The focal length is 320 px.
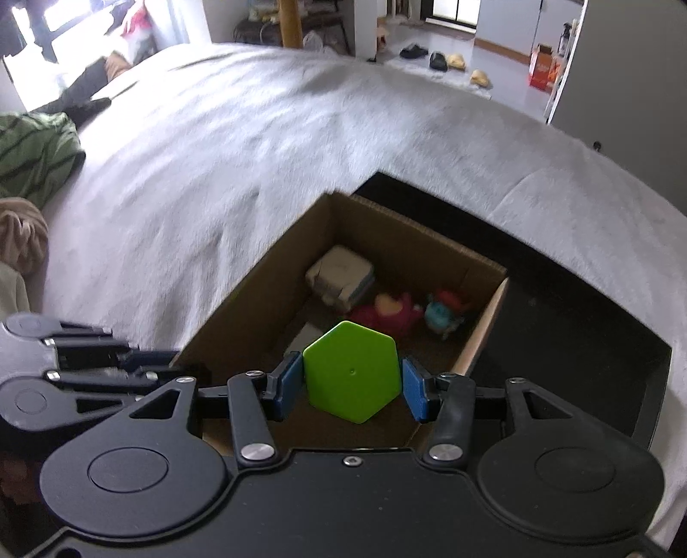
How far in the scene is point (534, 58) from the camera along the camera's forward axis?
141.2 cm

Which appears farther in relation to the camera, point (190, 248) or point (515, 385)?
point (190, 248)

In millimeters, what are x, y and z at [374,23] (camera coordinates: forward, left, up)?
(1418, -130, 1550)

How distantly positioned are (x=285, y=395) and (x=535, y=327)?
0.267 m

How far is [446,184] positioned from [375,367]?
1.076 ft

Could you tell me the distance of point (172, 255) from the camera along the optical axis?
0.338 metres

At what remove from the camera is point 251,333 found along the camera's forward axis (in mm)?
232

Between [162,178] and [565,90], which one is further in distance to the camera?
[565,90]

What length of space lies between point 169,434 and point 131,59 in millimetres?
2651

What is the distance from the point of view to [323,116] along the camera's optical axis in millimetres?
493

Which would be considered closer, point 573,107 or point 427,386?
point 427,386

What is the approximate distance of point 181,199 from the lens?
0.388 meters

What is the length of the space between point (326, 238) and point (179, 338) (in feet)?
0.592

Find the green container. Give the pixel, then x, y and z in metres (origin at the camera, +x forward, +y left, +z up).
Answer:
(352, 371), at (0.133, 0.000, -0.037)

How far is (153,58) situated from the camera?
2.847 ft

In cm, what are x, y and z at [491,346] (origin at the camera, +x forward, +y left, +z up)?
(27.0, -12.8, -5.6)

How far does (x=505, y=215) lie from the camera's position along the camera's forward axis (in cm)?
36.5

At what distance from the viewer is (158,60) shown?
828 millimetres
